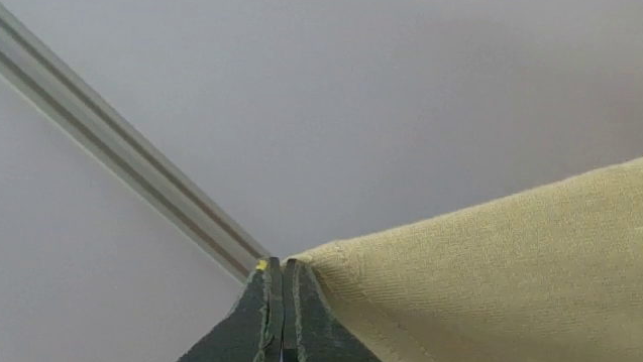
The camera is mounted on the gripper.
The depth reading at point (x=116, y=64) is 53 centimeters.
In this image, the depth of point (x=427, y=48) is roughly 49 centimeters.
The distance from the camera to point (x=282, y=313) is 11 centimeters.
